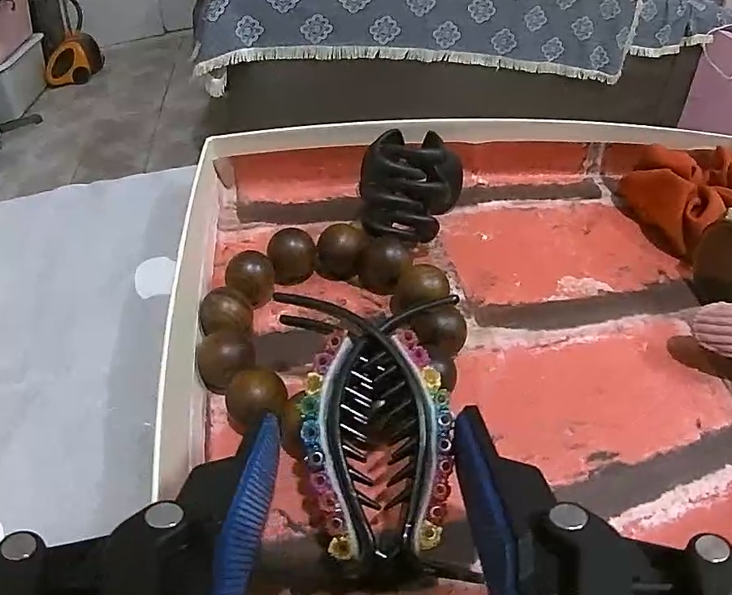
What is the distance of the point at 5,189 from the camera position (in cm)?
157.0

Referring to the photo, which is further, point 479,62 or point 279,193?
point 479,62

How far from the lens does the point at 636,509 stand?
0.133m

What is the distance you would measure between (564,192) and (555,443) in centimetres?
15.0

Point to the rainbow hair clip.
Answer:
(374, 448)

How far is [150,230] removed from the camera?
217 mm

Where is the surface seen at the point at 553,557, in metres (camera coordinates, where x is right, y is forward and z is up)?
(0.029, 0.067, -0.041)

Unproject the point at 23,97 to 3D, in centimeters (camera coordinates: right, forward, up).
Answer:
(-176.7, 200.0, 103.1)

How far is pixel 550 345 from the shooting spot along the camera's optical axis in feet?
0.587

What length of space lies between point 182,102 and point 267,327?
2158 mm

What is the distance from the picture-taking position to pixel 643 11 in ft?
4.087

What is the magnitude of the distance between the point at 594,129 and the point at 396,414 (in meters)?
0.212

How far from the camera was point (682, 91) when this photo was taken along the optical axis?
1506mm

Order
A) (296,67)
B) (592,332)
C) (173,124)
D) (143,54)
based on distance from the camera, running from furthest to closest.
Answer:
(143,54) → (173,124) → (296,67) → (592,332)

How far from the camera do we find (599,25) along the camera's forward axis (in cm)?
126.7

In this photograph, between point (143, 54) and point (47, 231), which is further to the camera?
point (143, 54)

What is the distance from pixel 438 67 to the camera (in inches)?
51.41

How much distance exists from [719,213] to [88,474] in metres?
0.283

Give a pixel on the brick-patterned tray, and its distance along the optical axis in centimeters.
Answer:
[182, 300], 15.5 centimeters

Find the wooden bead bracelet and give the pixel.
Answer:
[247, 340]
